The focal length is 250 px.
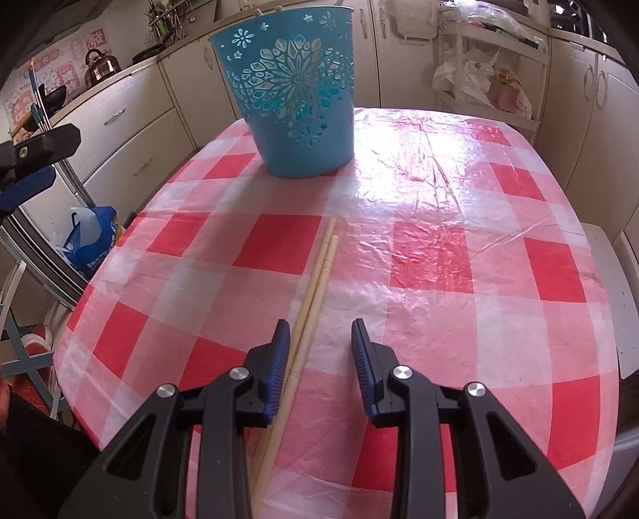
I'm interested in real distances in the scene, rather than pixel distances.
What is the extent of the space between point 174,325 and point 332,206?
0.498 ft

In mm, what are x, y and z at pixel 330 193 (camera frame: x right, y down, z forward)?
(8, -63, 205)

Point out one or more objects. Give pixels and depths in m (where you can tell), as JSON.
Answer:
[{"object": "blue bag", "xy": [92, 240]}, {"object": "basket", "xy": [292, 92], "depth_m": 0.150}]

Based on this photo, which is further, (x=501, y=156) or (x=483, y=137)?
(x=483, y=137)

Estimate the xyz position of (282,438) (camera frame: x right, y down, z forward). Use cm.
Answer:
(-1.9, 8.4, 9.9)

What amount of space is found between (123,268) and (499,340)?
315 mm

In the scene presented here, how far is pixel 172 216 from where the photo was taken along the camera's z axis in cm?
22.6

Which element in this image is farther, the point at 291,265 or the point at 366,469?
the point at 291,265

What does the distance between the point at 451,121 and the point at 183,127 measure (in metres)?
1.469

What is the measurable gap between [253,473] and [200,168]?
332 mm

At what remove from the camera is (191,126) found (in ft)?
3.772

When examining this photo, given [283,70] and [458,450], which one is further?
[283,70]

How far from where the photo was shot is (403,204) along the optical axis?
0.602ft

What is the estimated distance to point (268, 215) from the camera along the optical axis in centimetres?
20.0

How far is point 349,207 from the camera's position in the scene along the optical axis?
19.1cm

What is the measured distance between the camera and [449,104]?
0.618 m

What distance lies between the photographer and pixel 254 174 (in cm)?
24.6

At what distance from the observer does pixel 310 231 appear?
181 millimetres
